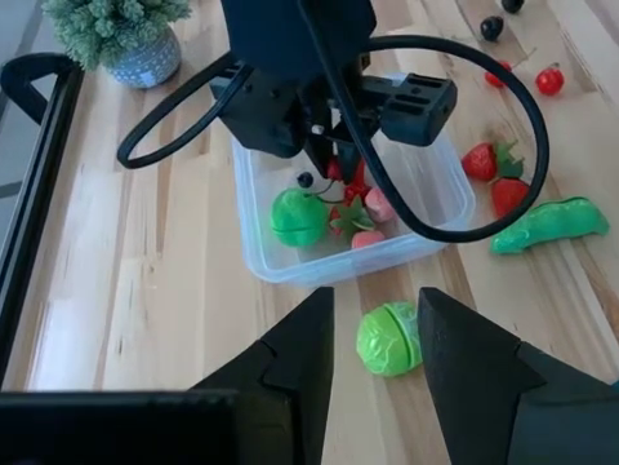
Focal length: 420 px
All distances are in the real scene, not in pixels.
The distance of the spot at pixel [419, 41] from the spot at pixel [481, 340] is about 24.1 cm.
From where the picture was taken, the spot at pixel [179, 118] is about 51.6 cm away.
In the real scene, the spot at pixel [213, 31] and the spot at pixel [328, 279] are separated by 43.6 cm, point to point.
From the viewpoint of this photo, the spot at pixel [328, 279] is 34.2 cm away.
Measured in 3D, the distance from the spot at pixel [522, 47] to the spot at pixel [179, 118] is 40.6 cm.
By my estimate, the spot at pixel [213, 31] is 59.9 cm from the camera.
Along the camera's viewing axis, the spot at pixel [419, 41] is 26.3 cm out.
